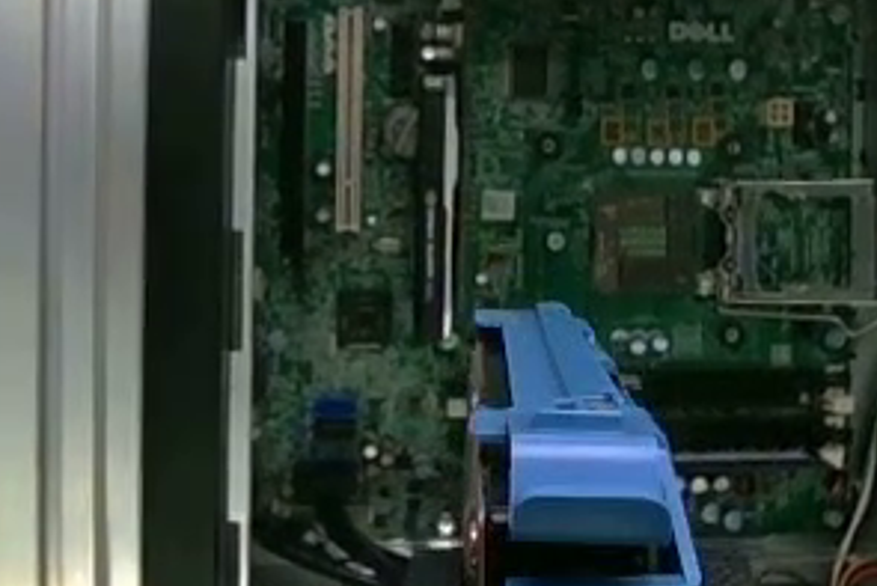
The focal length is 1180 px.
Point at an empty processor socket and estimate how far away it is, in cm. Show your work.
Position in the image: (801, 245)
Edges: (726, 243), (875, 243)
Span in the image = 875 - 726 = 149 px
Actual span ~ 5.8 cm
Depth = focal length * actual span / span in the image = 1180 * 5.8 / 149 = 45.9 cm
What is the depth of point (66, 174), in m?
0.470
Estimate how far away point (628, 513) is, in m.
0.129
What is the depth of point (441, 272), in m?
0.394
